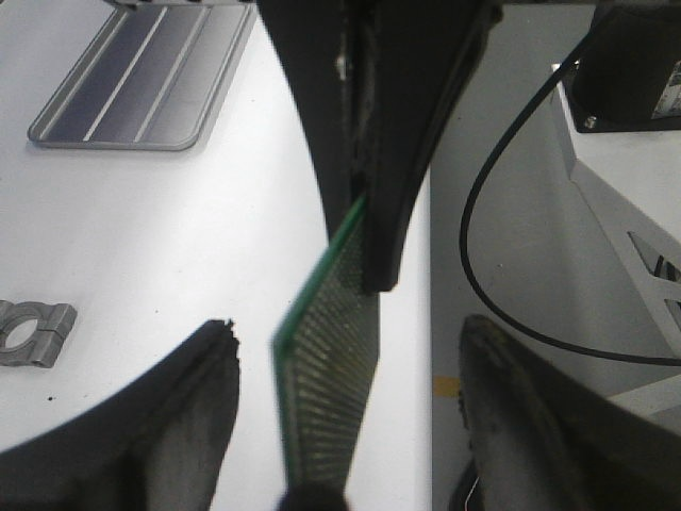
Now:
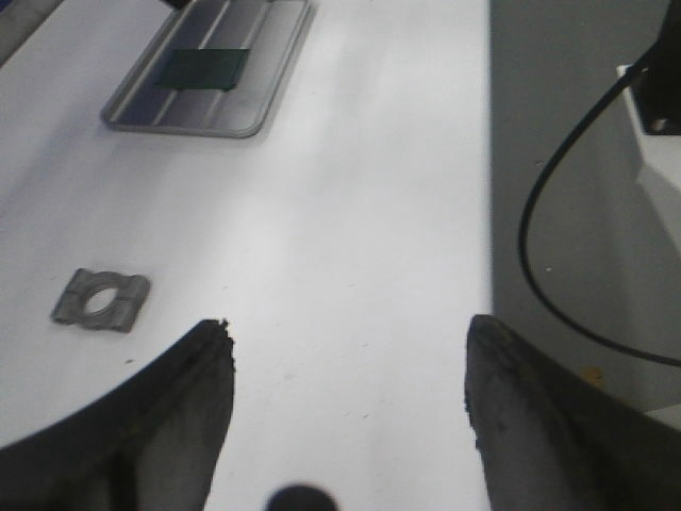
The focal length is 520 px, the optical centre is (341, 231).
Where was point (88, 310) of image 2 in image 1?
[7, 345]
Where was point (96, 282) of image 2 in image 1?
[16, 314]
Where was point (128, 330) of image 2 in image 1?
[50, 365]
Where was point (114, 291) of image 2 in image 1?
[36, 322]
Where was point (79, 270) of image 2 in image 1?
[1, 302]
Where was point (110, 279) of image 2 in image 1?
[32, 309]
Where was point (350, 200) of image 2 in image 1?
[290, 212]
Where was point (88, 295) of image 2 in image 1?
[8, 328]
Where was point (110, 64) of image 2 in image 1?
[39, 79]
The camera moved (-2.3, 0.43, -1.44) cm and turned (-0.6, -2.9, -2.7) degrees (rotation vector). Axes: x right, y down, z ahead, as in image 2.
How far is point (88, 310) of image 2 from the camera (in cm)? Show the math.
In image 1: (7, 345)
Lens distortion: small
With the camera's turn undone = (7, 345) rotated by (0.6, 2.9, 2.7) degrees = (39, 321)
Parallax in x = 39 - 88 = -49 px
Pixels from centre = 39 - 341 = -302 px
Depth = (focal length * move right - pixels from centre * move ahead) / parallax = (520 * (-2.3) - (-302) * (-1.44)) / (-49) = (-1196 - 434.88) / (-49) = -1630.88 / (-49) = 33.3 cm
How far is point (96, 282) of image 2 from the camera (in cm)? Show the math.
In image 1: (16, 314)
Lens distortion: small
With the camera's turn undone = (16, 314) rotated by (0.6, 2.9, 2.7) degrees = (49, 292)
Parallax in x = 49 - 96 = -47 px
Pixels from centre = 49 - 341 = -292 px
Depth = (focal length * move right - pixels from centre * move ahead) / parallax = (520 * (-2.3) - (-292) * (-1.44)) / (-47) = (-1196 - 420.48) / (-47) = -1616.48 / (-47) = 34.4 cm
